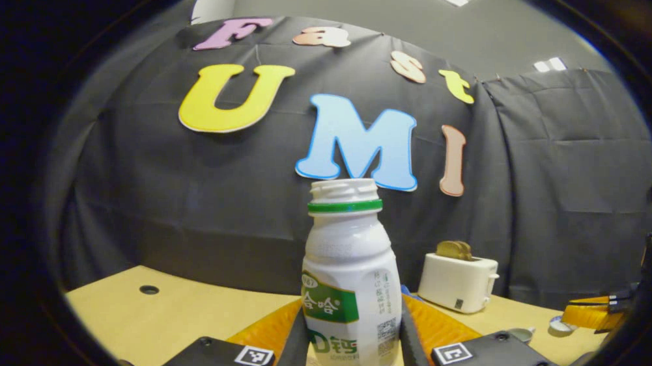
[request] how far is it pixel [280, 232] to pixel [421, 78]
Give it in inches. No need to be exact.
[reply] 38 inches.
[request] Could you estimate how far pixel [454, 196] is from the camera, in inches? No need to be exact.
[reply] 28 inches.
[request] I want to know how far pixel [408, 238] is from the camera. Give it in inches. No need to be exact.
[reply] 25 inches.
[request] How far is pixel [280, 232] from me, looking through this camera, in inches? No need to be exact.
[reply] 21 inches.
